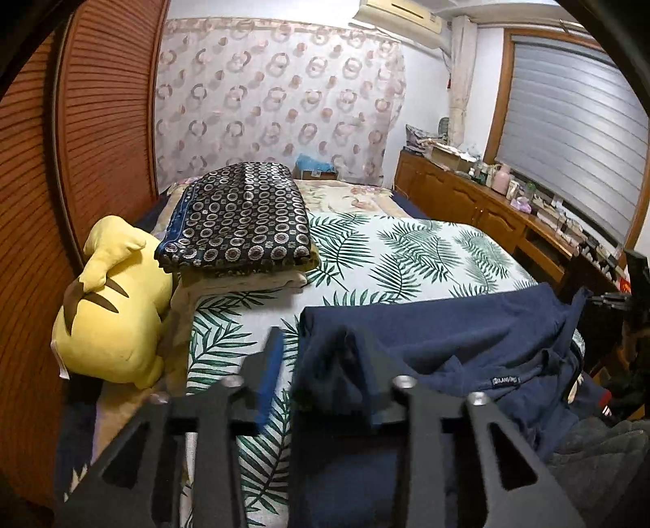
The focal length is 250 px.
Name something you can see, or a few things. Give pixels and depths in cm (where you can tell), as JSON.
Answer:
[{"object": "yellow plush toy", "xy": [110, 309], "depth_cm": 31.5}, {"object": "wooden closet door", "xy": [102, 122]}]

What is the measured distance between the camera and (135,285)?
40.4cm

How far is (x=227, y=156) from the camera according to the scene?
1.832 metres

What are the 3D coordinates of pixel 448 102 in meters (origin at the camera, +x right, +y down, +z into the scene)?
(1.320, -1.749, 1.856)

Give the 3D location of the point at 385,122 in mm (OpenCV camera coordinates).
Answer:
(619, -1393, 1949)

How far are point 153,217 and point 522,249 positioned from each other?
1900 mm

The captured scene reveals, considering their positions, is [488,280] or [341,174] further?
[341,174]

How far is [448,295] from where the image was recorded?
1.073 ft

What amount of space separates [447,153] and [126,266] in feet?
6.953

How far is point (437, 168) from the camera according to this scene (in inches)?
69.40

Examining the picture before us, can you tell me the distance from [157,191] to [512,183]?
227.9 cm

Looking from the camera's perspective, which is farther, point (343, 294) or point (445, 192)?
point (445, 192)

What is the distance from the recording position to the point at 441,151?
170.4 centimetres

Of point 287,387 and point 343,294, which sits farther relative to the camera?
point 343,294

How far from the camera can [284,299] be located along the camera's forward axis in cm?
27.2

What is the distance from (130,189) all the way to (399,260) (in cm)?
100.6

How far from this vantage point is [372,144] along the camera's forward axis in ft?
6.758

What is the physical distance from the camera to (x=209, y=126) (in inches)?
64.84
